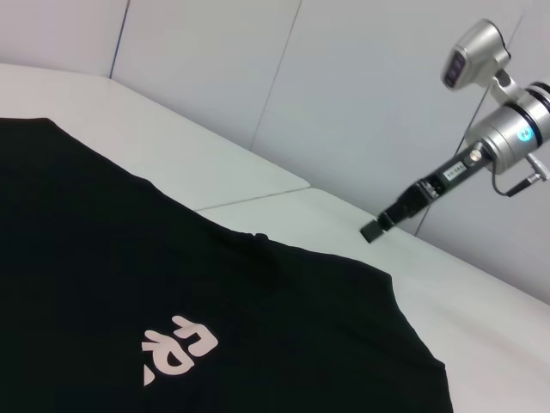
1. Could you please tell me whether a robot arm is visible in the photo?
Yes, a robot arm is visible.
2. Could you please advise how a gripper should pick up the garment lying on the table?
Pinch a fold gently and lift slowly.
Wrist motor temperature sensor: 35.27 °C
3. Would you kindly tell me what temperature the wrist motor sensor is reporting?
The wrist motor sensor is reporting 35.27 °C.
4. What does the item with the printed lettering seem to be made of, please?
It seems to be made of soft fabric.
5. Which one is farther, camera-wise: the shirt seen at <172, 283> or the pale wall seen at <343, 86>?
The pale wall, I'd say.
